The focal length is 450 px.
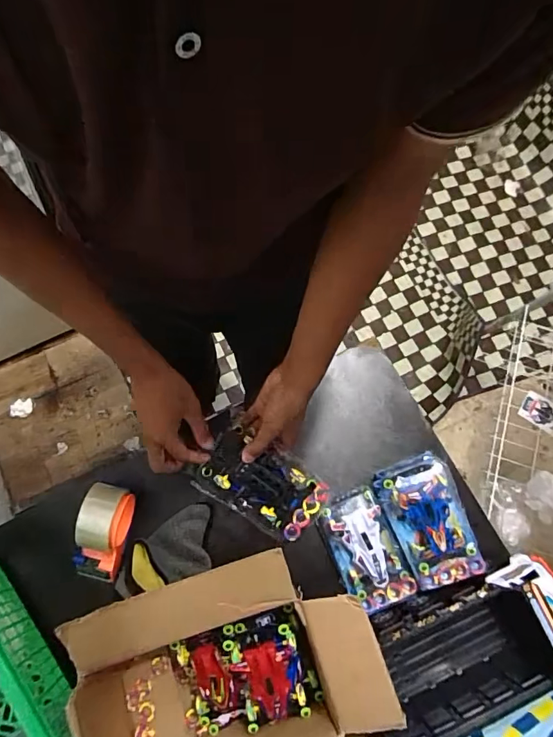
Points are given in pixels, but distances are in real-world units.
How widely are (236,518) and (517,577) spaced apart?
0.40 m

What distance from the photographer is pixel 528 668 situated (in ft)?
1.88

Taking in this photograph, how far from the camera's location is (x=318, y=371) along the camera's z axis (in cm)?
54.3

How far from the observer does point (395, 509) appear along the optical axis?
66.3cm

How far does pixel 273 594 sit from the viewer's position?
0.54m

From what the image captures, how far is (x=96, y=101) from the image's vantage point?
232 millimetres

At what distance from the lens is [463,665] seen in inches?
23.83

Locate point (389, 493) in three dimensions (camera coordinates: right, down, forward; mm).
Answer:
(167, 191, 681)

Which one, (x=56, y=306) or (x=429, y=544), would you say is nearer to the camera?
(x=56, y=306)

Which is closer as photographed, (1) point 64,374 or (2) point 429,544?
(2) point 429,544

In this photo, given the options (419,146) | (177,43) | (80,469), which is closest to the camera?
(177,43)

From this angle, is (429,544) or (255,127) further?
(429,544)

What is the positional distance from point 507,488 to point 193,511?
0.75m

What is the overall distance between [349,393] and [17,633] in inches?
24.01

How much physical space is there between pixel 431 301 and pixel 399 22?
5.067ft

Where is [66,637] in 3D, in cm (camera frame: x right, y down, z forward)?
(-24.2, 31.0, 47.8)

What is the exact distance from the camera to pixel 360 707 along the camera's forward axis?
19.29 inches

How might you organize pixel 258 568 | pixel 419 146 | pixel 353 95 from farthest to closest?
pixel 258 568, pixel 419 146, pixel 353 95

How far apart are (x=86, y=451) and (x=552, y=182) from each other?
6.445 ft

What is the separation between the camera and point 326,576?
2.961ft

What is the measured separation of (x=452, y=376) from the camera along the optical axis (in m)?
1.48

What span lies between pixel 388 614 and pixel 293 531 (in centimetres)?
19.4

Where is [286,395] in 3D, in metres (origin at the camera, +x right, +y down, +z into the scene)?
(0.010, 0.036, 0.559)
